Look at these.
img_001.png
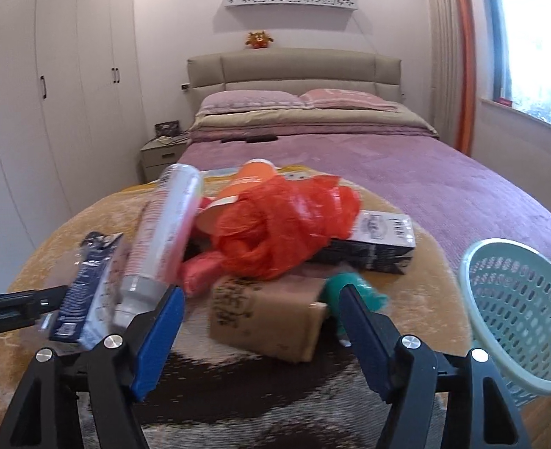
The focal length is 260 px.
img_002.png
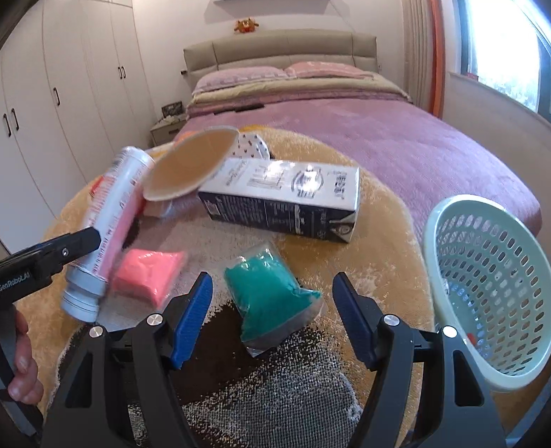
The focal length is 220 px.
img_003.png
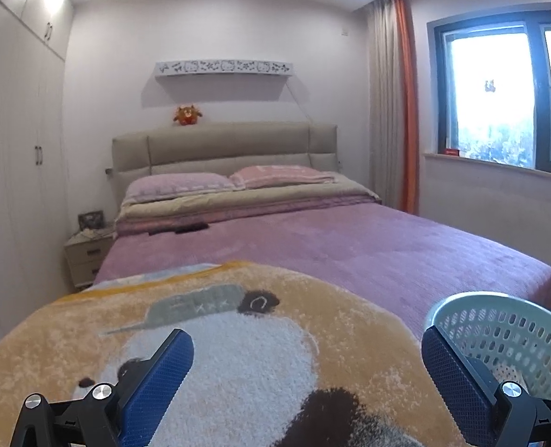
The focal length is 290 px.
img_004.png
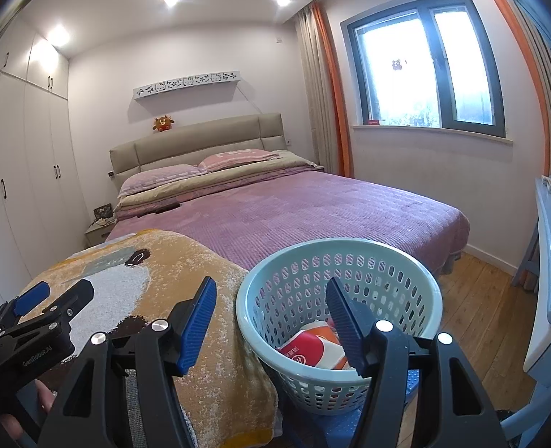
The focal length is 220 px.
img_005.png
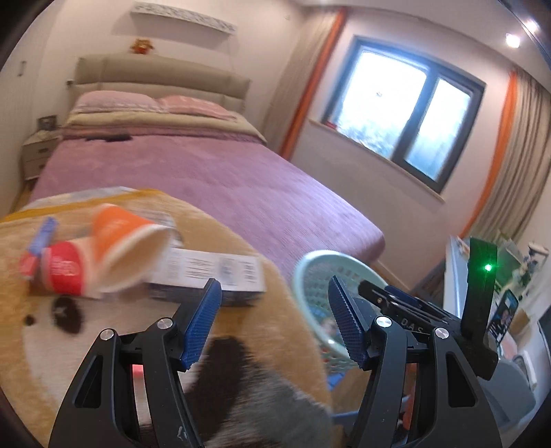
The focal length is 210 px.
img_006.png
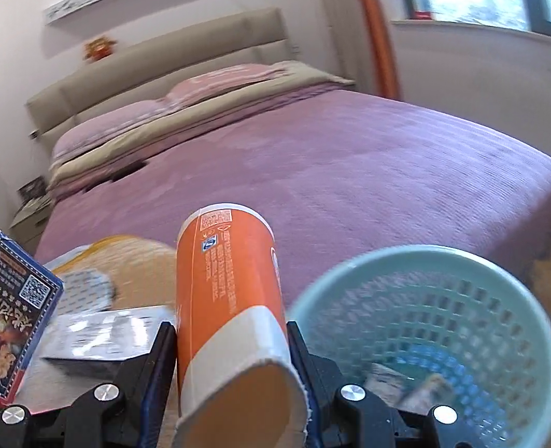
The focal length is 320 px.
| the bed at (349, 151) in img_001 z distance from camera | 123 cm |
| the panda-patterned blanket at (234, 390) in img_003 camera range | 22 cm |
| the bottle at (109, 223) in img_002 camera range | 15 cm |
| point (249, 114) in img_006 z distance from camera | 159 cm |
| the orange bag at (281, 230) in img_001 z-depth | 19 cm |
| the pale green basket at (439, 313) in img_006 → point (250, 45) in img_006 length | 224 cm |
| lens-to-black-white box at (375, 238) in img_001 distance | 24 cm |
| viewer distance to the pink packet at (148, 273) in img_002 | 14 cm |
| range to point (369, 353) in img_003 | 25 cm |
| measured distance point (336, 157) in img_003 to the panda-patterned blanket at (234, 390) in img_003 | 253 cm |
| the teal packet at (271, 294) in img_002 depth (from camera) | 12 cm |
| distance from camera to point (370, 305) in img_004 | 37 cm |
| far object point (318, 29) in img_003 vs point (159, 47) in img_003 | point (318, 29) in img_003 |
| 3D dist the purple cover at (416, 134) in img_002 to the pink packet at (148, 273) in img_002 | 111 cm |
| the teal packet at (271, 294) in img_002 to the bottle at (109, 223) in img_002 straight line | 16 cm |
